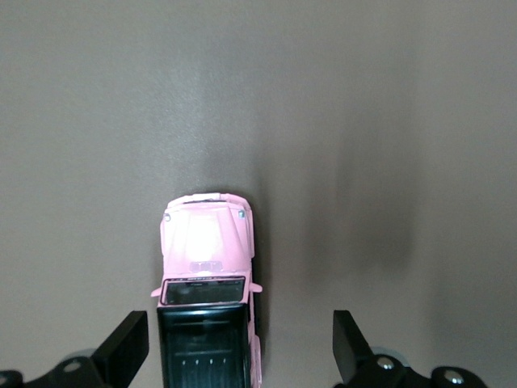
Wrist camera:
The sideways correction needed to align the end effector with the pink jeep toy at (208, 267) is 0.016 m left.
